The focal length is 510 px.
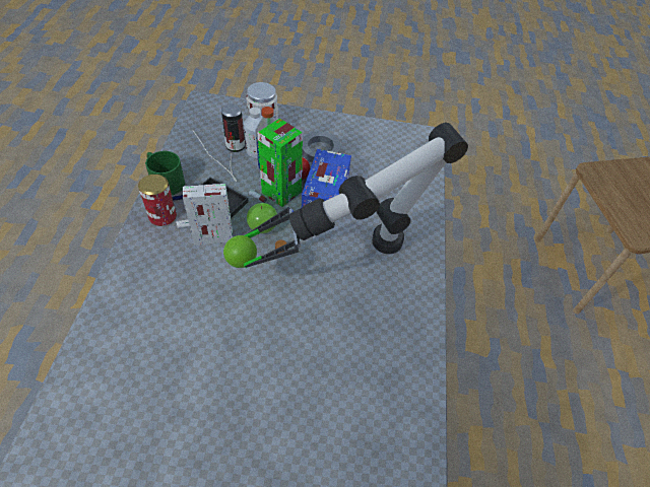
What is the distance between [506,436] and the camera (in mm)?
1731

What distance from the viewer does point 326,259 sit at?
4.147ft

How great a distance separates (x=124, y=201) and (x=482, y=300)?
5.231ft

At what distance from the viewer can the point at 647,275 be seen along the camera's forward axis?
86.19 inches

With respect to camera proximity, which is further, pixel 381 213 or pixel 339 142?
pixel 339 142

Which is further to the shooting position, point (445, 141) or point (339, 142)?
point (339, 142)

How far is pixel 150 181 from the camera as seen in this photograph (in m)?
1.227

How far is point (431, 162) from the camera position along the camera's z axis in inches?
41.71

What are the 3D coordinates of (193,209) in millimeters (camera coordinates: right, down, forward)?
(-293, -77, 1170)

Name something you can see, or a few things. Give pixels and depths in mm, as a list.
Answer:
- box (280, 161): 1232 mm
- can (233, 127): 1402 mm
- mug (166, 164): 1385 mm

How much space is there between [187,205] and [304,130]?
53.2 cm

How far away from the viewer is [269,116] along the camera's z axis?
1.285m

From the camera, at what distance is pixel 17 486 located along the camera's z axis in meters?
0.933

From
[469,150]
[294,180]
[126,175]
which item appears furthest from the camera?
[469,150]

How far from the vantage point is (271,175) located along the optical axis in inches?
51.04

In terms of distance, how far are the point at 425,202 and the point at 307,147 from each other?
37.2 centimetres

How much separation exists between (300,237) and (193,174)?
0.520 meters

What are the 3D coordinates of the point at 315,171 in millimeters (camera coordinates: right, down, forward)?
(-24, -188, 1347)
